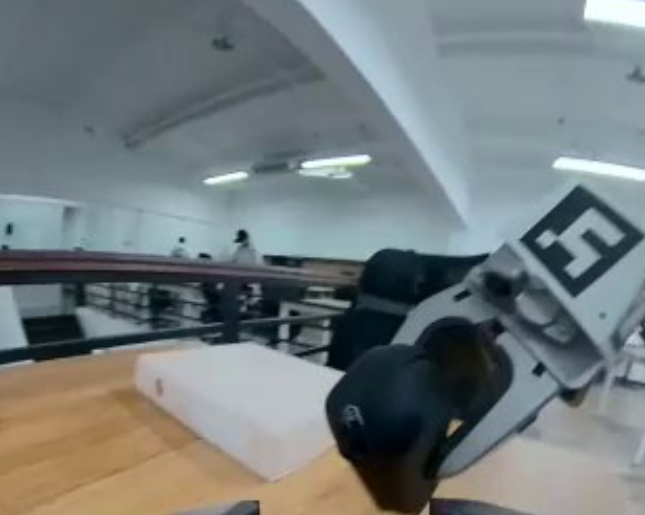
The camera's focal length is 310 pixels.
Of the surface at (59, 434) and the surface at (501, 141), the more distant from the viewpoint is the surface at (501, 141).
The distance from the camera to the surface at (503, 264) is 16.8 cm.
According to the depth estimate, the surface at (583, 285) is 13.0 cm from the camera.
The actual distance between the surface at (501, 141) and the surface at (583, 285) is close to 474.2 cm.
